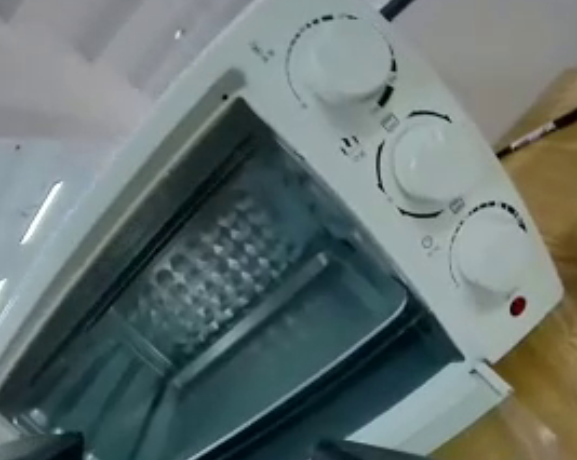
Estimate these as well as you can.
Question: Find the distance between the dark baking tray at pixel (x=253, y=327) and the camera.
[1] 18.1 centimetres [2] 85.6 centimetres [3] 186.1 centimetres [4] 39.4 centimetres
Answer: [4] 39.4 centimetres

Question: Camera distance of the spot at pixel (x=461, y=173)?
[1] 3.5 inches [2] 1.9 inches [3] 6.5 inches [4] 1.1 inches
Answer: [3] 6.5 inches

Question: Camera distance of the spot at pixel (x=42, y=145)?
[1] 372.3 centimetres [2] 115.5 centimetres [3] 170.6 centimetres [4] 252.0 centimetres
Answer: [1] 372.3 centimetres

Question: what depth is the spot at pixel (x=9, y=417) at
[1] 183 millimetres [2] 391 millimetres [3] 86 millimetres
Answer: [1] 183 millimetres

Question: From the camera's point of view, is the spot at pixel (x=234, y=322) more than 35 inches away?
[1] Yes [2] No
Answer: [2] No

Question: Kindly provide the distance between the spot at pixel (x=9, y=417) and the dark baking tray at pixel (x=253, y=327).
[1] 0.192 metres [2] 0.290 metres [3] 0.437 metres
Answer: [2] 0.290 metres

